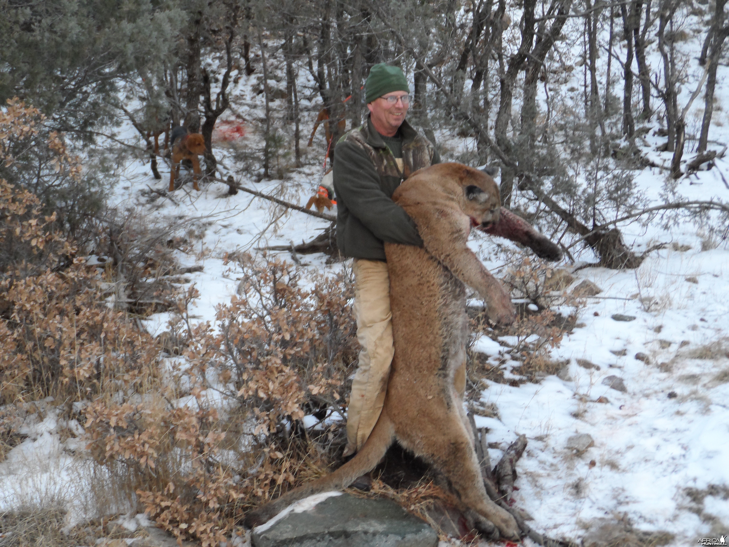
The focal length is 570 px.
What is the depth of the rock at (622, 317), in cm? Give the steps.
Endpoints: (611, 316), (635, 318)
True size ≈ 25.5 cm
Size in the image = √((635 − 611)² + (318 − 316)²) = 24 px
Distance = focal length × true size / size in the image = 570 × 25.5 / 24 = 605.6 cm
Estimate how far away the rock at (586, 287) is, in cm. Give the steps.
Endpoints: (571, 292), (601, 289)
True size ≈ 34.1 cm
Size in the image = √((601 − 571)² + (292 − 289)²) = 30 px
Distance = focal length × true size / size in the image = 570 × 34.1 / 30 = 647.9 cm
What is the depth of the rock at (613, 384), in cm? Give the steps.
Endpoints: (603, 378), (626, 389)
True size ≈ 21.8 cm
Size in the image = √((626 − 603)² + (389 − 378)²) = 25 px
Distance = focal length × true size / size in the image = 570 × 21.8 / 25 = 497.0 cm
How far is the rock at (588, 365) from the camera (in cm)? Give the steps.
Endpoints: (576, 359), (599, 370)
True size ≈ 23.5 cm
Size in the image = √((599 − 576)² + (370 − 359)²) = 25 px
Distance = focal length × true size / size in the image = 570 × 23.5 / 25 = 535.8 cm
